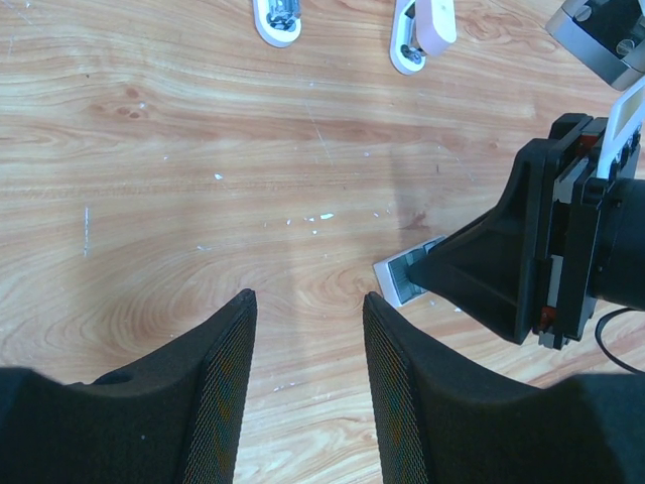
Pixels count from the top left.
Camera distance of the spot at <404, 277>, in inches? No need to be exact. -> about 11 in
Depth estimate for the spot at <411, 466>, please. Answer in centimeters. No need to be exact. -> about 7 cm
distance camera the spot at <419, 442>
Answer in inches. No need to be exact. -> about 3 in
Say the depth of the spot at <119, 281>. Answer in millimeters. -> about 203 mm
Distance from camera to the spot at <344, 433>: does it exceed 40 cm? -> no
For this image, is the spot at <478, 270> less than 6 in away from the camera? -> no
